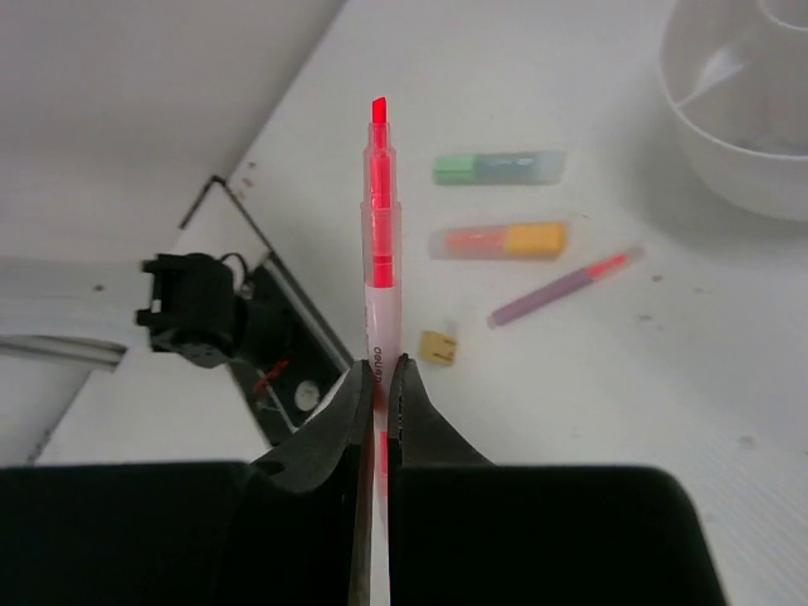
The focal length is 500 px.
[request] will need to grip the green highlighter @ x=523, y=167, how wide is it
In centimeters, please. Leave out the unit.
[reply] 2.4
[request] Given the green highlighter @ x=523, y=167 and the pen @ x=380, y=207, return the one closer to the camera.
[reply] pen
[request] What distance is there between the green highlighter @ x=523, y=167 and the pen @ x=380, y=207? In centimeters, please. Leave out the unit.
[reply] 29.8
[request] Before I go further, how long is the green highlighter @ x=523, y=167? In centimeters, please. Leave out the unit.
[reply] 11.2
